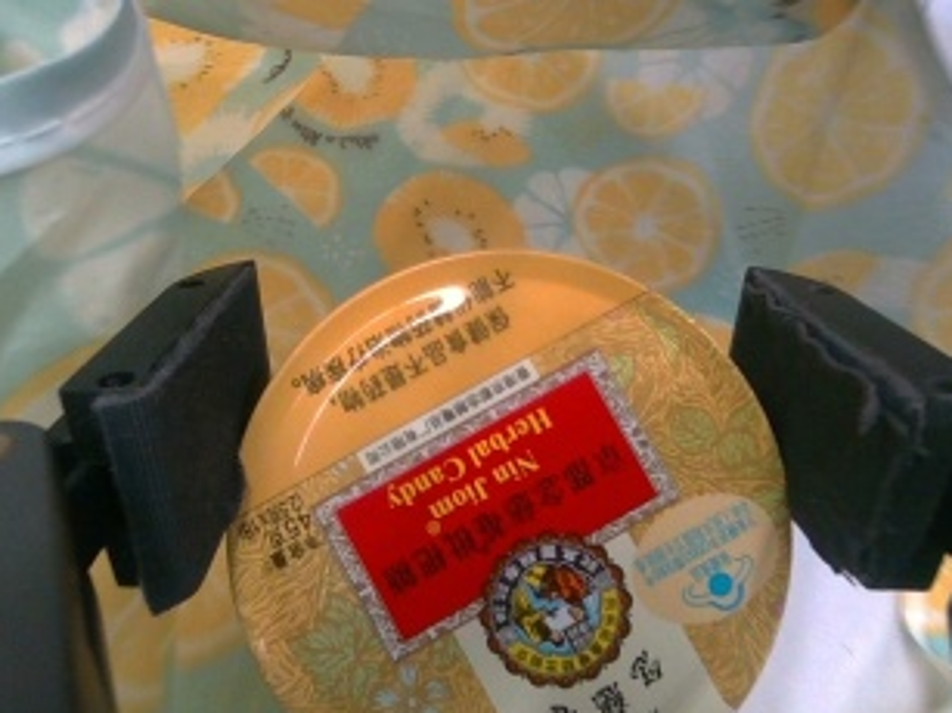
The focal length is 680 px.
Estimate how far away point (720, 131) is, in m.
0.229
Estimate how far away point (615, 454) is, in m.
0.078
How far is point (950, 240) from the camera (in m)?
0.194
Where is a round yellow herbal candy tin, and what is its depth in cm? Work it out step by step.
Position in the image: (510, 534)
Edge pixels: (249, 496), (782, 496)
Size in the image = 782 - 249 = 533 px
Actual size ≈ 6.2 cm
Depth = focal length · actual size / size in the image = 680 · 6.2 / 533 = 7.9 cm
